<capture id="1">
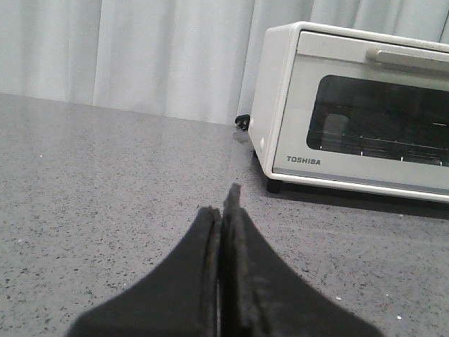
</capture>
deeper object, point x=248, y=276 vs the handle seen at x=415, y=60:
handle seen at x=415, y=60
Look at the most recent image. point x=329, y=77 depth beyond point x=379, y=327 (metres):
0.132
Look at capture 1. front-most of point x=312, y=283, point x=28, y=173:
point x=312, y=283
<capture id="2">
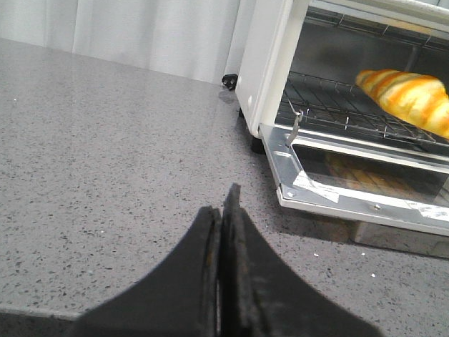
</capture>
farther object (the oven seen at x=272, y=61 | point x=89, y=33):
point x=89, y=33
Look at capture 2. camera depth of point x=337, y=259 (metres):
0.274
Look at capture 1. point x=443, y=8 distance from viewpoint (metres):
0.663
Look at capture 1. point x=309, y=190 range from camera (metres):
0.458
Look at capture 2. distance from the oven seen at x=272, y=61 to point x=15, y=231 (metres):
0.281
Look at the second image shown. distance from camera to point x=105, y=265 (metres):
0.217
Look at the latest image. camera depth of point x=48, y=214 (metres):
0.247
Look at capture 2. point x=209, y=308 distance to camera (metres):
0.071
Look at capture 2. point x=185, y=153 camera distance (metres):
0.391
